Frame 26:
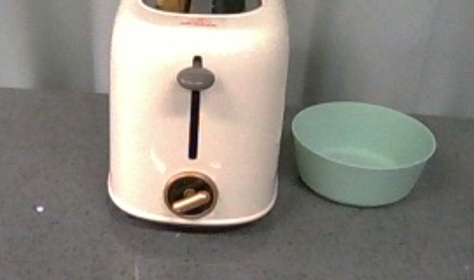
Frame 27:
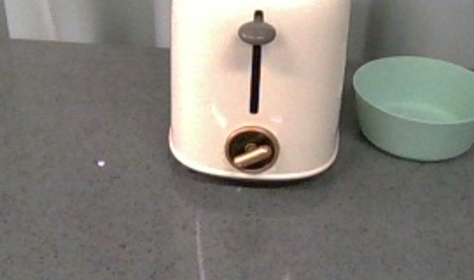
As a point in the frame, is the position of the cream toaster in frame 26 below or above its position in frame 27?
below
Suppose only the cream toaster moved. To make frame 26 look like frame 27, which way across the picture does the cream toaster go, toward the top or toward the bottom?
toward the top
